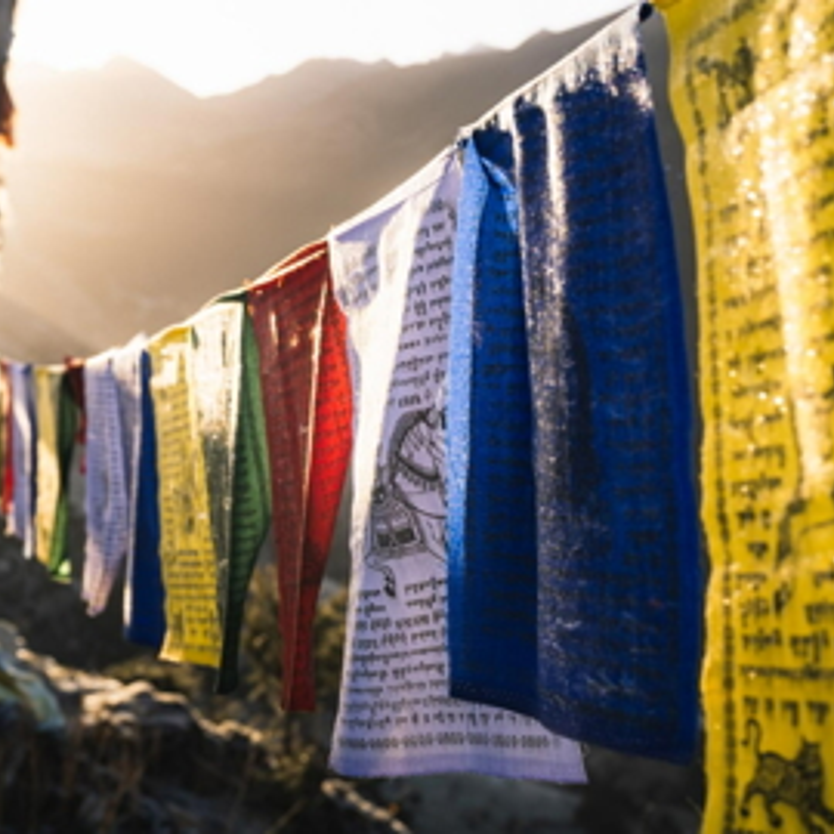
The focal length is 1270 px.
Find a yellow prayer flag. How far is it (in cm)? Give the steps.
Pixel: (183, 508)
Edges: (171, 328), (199, 665)
Span in pixels = √((199 - 171)² + (665 - 328)²) = 338 px
True span ≈ 31.2 cm
Depth = focal length × true span / span in pixels = 1270 × 31.2 / 338 = 117.2 cm
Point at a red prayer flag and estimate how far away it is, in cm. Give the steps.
Pixel: (304, 440)
Edges: (304, 248), (304, 705)
Span in pixels = 705 - 248 = 457 px
True span ≈ 37.3 cm
Depth = focal length × true span / span in pixels = 1270 × 37.3 / 457 = 103.7 cm
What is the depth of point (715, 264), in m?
0.625
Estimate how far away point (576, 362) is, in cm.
70.7
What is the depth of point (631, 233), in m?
0.692
